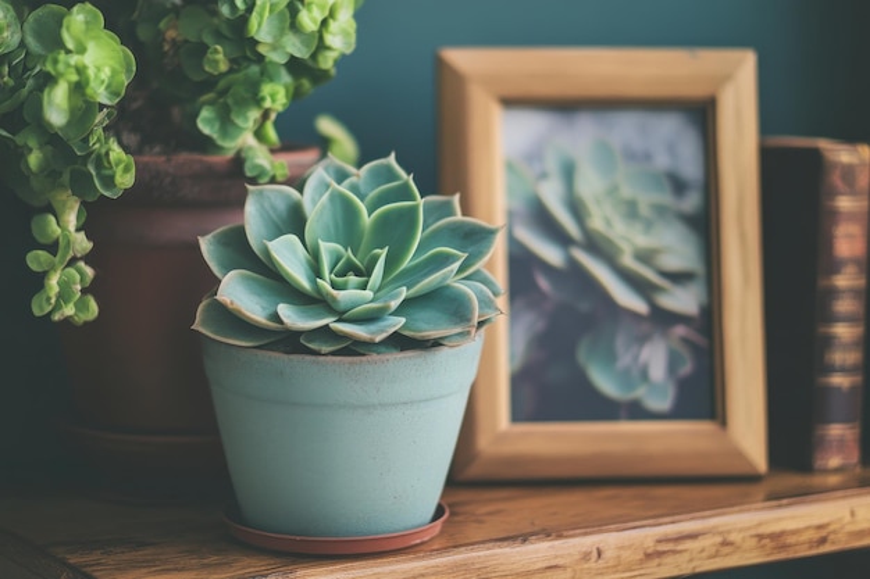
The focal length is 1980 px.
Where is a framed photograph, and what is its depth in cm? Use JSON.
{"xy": [613, 260], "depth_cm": 95.5}
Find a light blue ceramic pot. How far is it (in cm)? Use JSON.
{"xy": [339, 436], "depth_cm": 80.5}
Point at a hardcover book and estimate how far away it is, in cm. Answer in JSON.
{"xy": [815, 299], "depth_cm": 96.2}
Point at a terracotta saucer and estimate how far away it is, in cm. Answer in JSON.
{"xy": [335, 543], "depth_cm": 81.6}
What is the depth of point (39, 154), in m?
0.795
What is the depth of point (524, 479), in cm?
93.9
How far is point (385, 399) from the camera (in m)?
0.804
